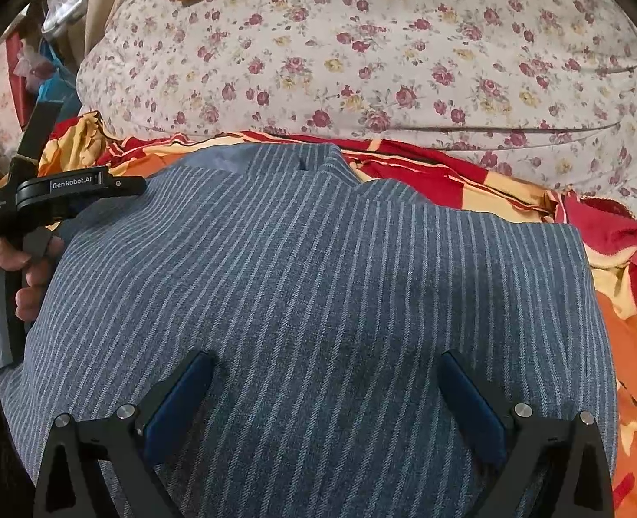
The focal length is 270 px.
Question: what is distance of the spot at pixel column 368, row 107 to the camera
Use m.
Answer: around 0.295 meters

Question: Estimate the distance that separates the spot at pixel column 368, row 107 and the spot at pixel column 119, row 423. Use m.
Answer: around 0.362 meters

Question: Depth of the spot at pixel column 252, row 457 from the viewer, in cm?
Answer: around 7.7 centimeters

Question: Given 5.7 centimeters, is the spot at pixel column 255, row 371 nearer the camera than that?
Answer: no

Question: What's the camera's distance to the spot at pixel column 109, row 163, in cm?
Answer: around 39.7 centimeters

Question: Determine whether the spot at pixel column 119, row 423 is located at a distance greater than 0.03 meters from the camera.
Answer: yes

